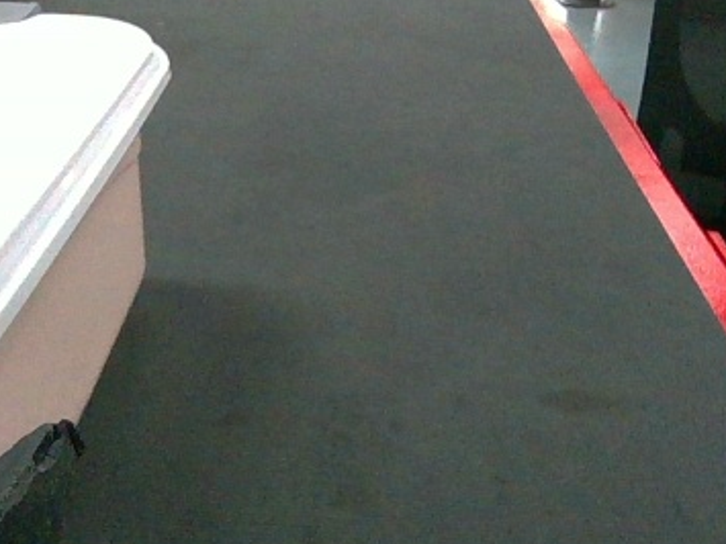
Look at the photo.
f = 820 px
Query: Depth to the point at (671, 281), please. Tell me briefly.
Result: About 54.4 centimeters.
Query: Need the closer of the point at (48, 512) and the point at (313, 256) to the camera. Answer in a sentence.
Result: I'd say the point at (48, 512).
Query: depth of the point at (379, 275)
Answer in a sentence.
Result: It's roughly 53.8 centimeters from the lens.
